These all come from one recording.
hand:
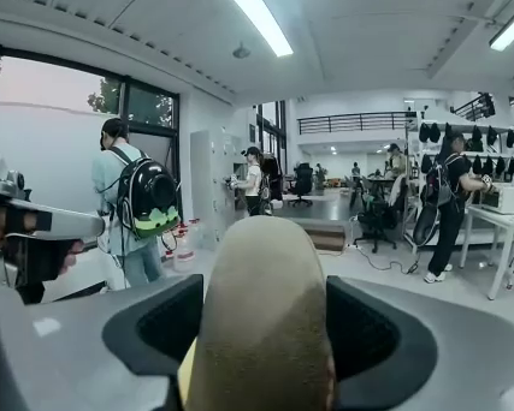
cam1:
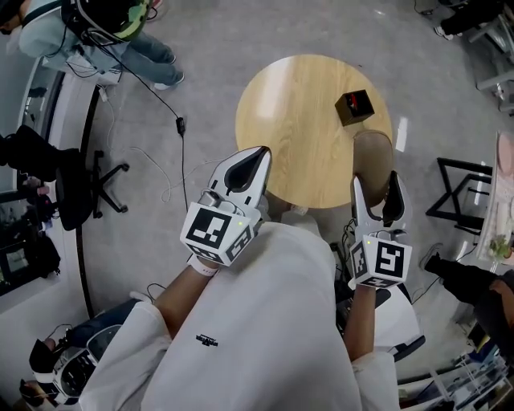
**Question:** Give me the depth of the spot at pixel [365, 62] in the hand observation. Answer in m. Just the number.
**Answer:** 2.03

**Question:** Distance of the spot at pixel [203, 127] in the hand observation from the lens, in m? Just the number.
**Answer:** 2.89

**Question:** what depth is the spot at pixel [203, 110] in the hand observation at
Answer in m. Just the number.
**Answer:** 2.85

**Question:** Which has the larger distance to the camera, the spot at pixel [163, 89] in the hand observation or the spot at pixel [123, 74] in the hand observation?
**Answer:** spot at pixel [163, 89] in the hand observation

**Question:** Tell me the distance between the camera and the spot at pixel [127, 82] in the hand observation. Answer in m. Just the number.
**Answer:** 1.84

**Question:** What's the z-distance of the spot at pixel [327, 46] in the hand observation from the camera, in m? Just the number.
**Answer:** 1.80

